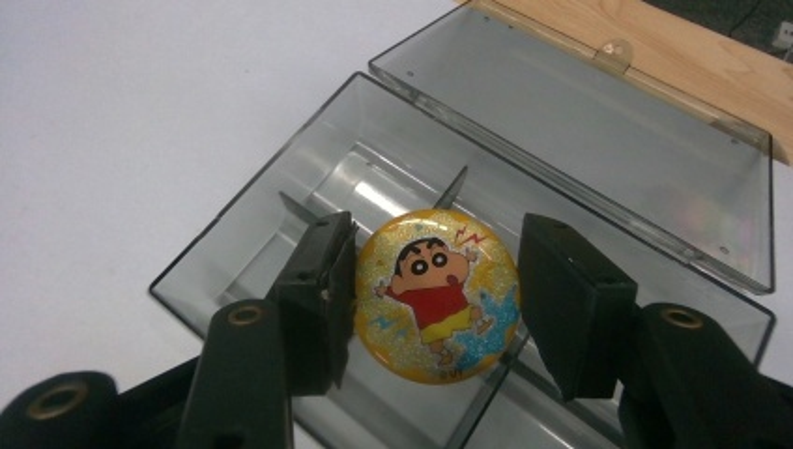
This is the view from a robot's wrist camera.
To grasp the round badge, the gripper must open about 3.4 cm.
